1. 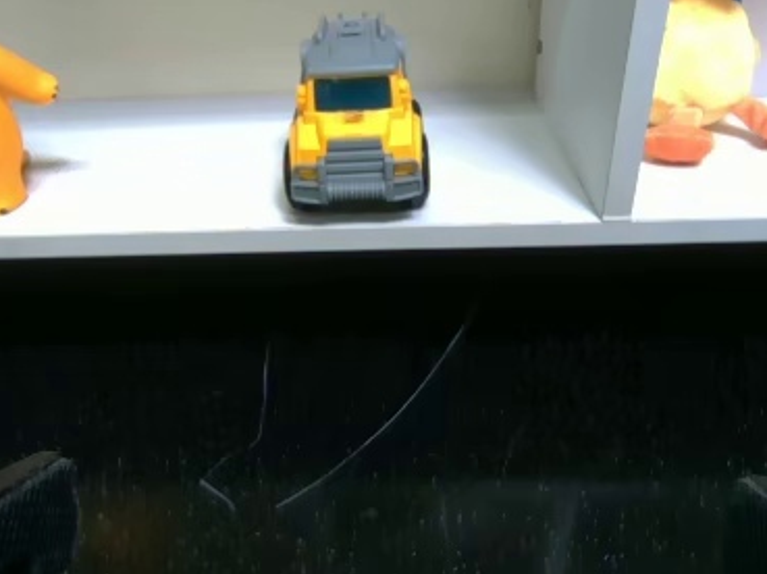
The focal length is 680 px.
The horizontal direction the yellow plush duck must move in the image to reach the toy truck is left.
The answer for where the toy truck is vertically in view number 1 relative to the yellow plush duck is down.
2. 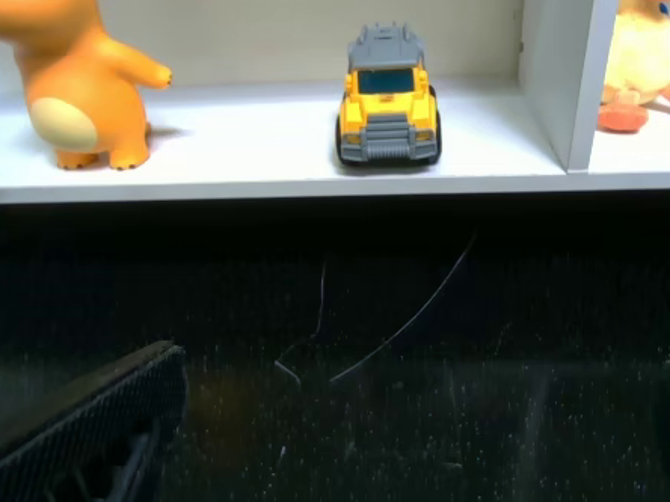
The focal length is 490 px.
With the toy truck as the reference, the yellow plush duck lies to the right in the picture.
